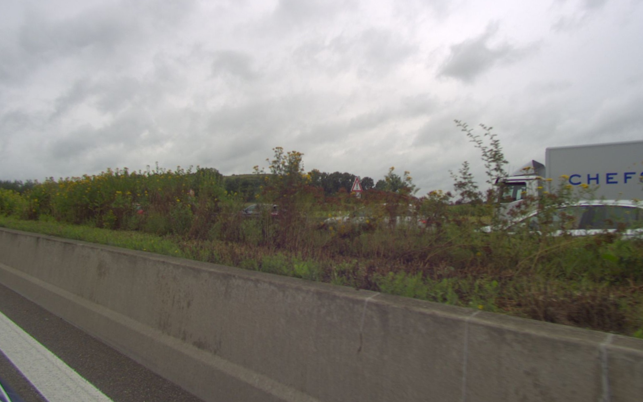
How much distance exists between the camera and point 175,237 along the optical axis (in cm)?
669

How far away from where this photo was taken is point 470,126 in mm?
3578

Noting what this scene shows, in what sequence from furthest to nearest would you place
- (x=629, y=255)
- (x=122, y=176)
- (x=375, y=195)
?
(x=122, y=176), (x=375, y=195), (x=629, y=255)

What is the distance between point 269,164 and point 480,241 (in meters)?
2.67

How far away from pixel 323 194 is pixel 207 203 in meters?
3.31

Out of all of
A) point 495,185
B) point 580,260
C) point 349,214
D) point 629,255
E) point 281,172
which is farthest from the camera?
point 281,172

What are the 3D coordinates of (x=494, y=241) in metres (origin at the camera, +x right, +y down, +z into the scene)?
(1.42, 0.32, 3.31)

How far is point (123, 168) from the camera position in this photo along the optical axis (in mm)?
8876

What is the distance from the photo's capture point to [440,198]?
3798 mm

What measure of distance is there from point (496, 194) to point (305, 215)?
221 centimetres

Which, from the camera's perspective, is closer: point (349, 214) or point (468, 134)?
point (468, 134)

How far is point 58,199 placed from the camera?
10836mm

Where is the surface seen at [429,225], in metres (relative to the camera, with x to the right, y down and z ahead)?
(1.08, 0.24, 4.04)

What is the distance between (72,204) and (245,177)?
6.69m

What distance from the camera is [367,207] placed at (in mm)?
4794

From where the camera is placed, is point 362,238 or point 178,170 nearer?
point 362,238

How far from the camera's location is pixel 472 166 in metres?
3.47

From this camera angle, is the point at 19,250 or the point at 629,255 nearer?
the point at 629,255

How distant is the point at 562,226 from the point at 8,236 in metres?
8.70

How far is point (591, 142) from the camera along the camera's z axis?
12.5 metres

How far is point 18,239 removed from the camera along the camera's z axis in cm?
696

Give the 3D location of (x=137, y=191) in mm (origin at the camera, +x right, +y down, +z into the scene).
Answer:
(-4221, -208, 9231)

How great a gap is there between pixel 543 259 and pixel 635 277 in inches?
23.1
